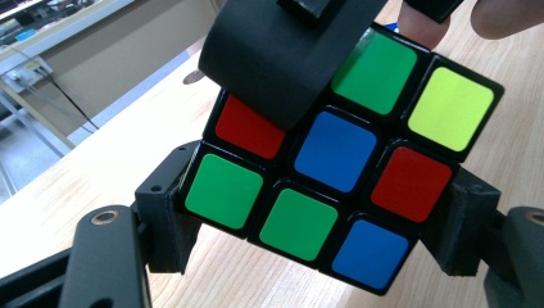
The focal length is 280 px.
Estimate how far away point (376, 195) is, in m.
0.072
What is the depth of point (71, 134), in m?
1.367
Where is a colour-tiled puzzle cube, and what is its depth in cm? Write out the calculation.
Pixel: (323, 189)
Edges: (282, 254), (391, 32)
Span in pixels = sqrt((391 - 282)^2 + (254 - 32)^2) = 247 px
Physical span: about 6.2 cm
Distance from the camera = focal length * physical span / span in pixels = 280 * 6.2 / 247 = 7.0 cm
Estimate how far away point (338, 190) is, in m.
0.072
